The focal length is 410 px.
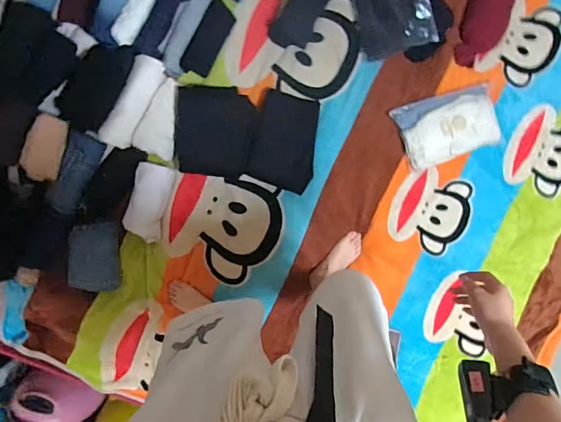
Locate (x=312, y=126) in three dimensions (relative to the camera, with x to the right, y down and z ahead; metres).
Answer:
(0.100, -0.256, 1.242)

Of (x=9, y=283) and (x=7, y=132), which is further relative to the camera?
(x=9, y=283)

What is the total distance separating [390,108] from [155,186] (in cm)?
74.7

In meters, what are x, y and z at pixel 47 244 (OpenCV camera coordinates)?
(-0.704, 0.101, 1.241)

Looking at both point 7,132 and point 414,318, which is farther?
point 414,318

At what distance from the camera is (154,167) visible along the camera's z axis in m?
1.242

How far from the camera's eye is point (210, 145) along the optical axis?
1.244m

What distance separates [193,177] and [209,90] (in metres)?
0.264

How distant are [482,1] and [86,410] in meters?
1.958

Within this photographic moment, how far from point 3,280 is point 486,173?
1526mm

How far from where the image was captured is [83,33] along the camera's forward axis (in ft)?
3.838

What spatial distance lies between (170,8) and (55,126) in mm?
465

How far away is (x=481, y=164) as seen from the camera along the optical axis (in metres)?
1.246

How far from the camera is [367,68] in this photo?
1204 millimetres

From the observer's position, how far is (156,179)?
124.9 cm

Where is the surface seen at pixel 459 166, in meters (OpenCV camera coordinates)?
(0.557, -0.139, 1.251)

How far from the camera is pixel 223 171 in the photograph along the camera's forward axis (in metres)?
1.265

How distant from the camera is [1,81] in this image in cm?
113.9

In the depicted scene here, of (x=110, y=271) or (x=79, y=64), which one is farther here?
(x=110, y=271)

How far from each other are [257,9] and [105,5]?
429 mm

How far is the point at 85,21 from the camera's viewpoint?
3.857 feet
